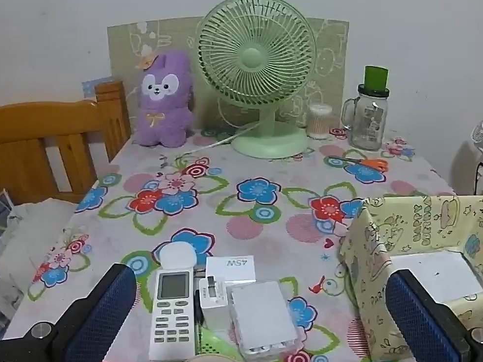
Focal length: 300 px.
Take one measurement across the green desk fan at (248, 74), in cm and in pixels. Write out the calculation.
True span: about 19.7 cm
Edge pixels: (199, 70), (307, 80)
Span in pixels = sqrt((307 - 199)^2 + (80 - 70)^2) = 108 px
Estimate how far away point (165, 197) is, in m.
0.490
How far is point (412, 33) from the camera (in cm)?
64.8
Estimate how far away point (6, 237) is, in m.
0.545
